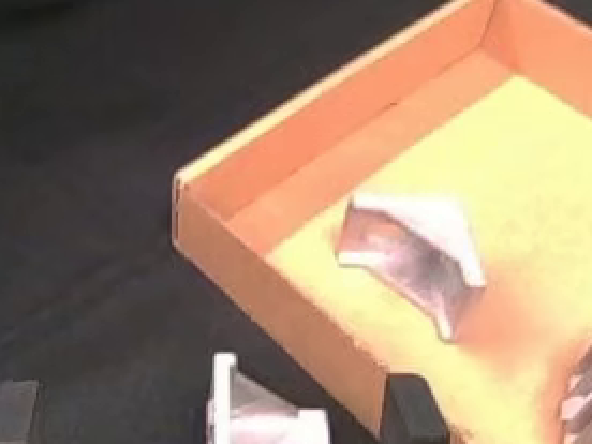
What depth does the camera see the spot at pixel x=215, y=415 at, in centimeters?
24.5
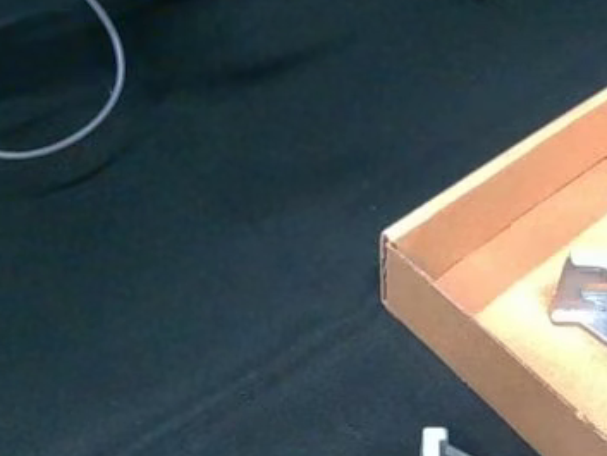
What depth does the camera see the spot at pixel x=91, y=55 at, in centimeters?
37.5
